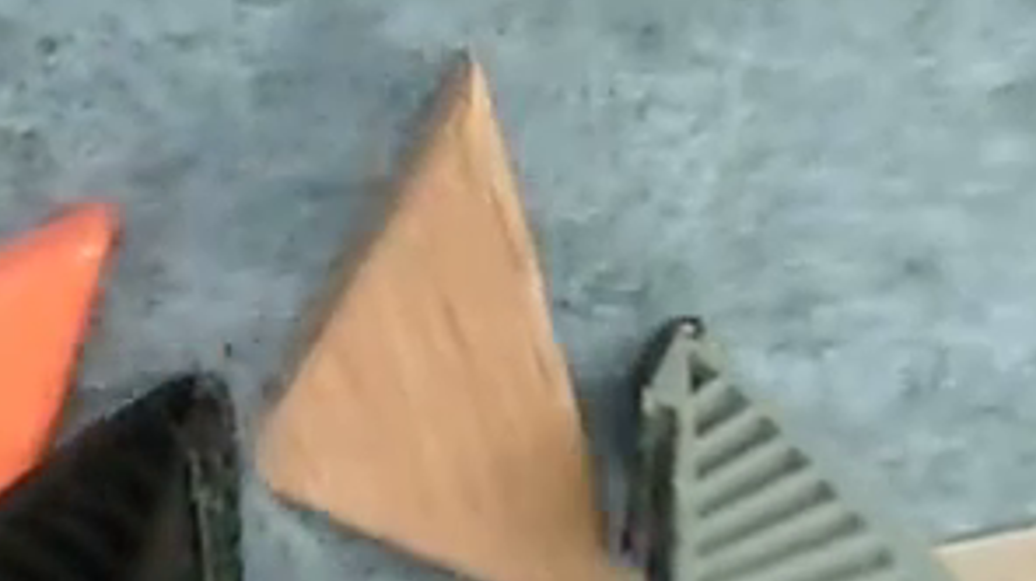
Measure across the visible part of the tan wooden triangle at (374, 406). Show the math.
Actual size ≈ 2.4 cm
Edge pixels: (257, 443), (561, 350)
Size in pixels = sqrt((561 - 257)^2 + (443 - 350)^2) = 318 px
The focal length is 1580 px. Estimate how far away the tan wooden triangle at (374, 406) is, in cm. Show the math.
Depth = focal length * actual size / size in pixels = 1580 * 2.4 / 318 = 11.9 cm
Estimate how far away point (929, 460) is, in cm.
12.5
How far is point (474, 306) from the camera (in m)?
0.114
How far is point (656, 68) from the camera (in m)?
0.114
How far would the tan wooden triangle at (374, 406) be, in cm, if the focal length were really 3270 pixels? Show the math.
Depth = focal length * actual size / size in pixels = 3270 * 2.4 / 318 = 24.7 cm
